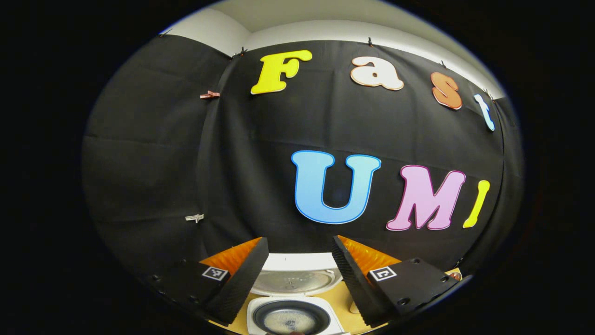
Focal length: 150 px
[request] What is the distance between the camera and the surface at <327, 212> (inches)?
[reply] About 20.6 in
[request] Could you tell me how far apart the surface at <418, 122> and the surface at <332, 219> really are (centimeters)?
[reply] About 54.9 cm
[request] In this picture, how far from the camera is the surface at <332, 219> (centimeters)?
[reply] About 51.8 cm
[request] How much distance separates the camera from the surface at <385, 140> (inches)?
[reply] About 18.1 in
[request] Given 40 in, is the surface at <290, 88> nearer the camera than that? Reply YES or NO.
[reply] YES
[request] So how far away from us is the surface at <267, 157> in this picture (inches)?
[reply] About 23.1 in
